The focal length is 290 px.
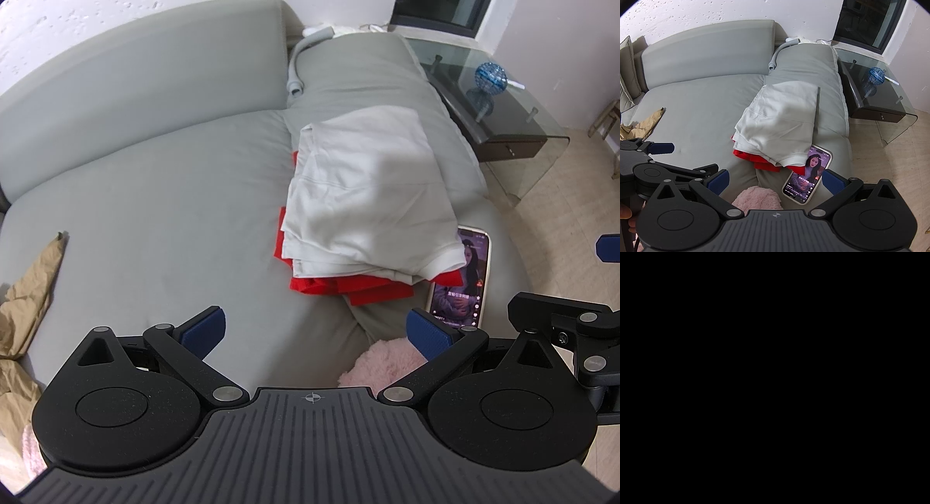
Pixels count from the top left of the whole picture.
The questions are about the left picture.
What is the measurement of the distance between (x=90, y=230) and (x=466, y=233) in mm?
628

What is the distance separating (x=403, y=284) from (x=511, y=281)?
17.2cm

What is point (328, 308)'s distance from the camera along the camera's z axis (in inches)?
14.42

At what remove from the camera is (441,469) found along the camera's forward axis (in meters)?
0.04

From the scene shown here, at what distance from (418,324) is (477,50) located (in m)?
1.14

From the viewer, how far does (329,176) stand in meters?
0.38

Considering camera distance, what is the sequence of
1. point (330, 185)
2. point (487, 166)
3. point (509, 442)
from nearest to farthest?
point (509, 442) → point (330, 185) → point (487, 166)

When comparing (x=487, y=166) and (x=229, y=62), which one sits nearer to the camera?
(x=229, y=62)

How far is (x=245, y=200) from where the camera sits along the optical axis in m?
0.45

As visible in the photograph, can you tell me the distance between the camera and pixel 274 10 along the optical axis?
444 mm

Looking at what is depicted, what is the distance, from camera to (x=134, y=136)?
0.52 metres

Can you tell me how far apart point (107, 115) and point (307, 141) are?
463 mm

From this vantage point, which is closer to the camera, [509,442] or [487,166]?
[509,442]

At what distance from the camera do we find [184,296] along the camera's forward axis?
36.4 cm

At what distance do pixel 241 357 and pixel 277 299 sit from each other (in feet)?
0.29

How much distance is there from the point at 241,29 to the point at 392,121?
366 millimetres

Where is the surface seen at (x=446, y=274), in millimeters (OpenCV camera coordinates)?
(160, 36, 326)

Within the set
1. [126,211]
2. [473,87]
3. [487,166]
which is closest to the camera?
[126,211]

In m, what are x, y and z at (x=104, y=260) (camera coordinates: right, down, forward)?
(-0.347, 0.028, 0.386)

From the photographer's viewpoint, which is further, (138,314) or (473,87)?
(473,87)

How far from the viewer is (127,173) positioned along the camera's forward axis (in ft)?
1.58

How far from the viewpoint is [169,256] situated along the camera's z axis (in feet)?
1.30

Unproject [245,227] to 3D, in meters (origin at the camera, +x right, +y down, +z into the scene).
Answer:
(-0.103, -0.025, 0.425)
